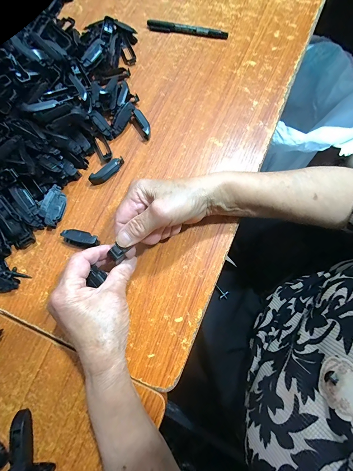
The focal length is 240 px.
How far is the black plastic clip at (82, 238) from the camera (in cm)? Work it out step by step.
Edge pixels: (60, 234), (99, 244)
True size parallel to the image plane ≈ 5.4 cm
Apparent size = sqrt((99 - 60)^2 + (244 - 234)^2) = 40 px
Depth = focal length * true size / apparent size = 240 * 5.4 / 40 = 32.4 cm
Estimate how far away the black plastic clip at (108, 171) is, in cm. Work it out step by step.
Edge pixels: (90, 182), (123, 159)
True size parallel to the image plane ≈ 5.7 cm
Apparent size = sqrt((123 - 90)^2 + (182 - 159)^2) = 40 px
Depth = focal length * true size / apparent size = 240 * 5.7 / 40 = 34.2 cm
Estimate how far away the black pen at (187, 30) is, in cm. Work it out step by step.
Edge pixels: (146, 24), (228, 35)
True size parallel to the image plane ≈ 13.7 cm
Apparent size = sqrt((228 - 146)^2 + (35 - 24)^2) = 83 px
Depth = focal length * true size / apparent size = 240 * 13.7 / 83 = 39.6 cm
